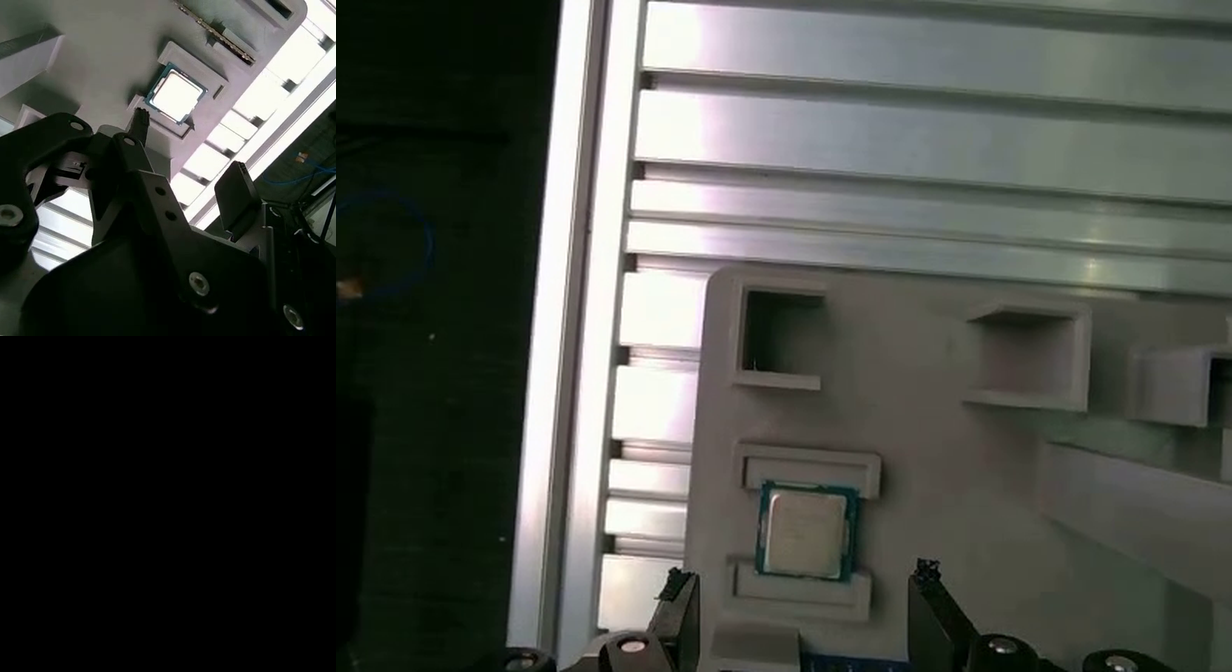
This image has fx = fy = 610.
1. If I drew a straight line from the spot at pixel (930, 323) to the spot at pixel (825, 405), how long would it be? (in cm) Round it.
6 centimetres
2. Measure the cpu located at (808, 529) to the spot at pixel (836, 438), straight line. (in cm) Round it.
4 centimetres
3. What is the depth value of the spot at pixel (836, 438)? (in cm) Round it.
25 centimetres
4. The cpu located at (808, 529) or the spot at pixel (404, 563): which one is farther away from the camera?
the spot at pixel (404, 563)
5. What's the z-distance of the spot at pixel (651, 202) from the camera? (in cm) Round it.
26 centimetres
